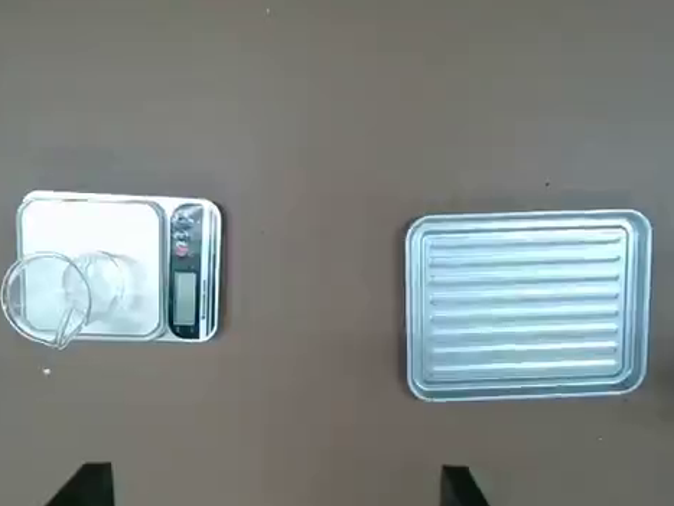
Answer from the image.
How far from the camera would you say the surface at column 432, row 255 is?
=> approximately 58.9 centimetres
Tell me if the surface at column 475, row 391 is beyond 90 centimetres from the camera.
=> no
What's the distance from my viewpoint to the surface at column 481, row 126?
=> approximately 59.4 centimetres
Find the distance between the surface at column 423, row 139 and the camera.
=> approximately 59.2 centimetres
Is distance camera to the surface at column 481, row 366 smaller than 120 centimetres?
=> yes
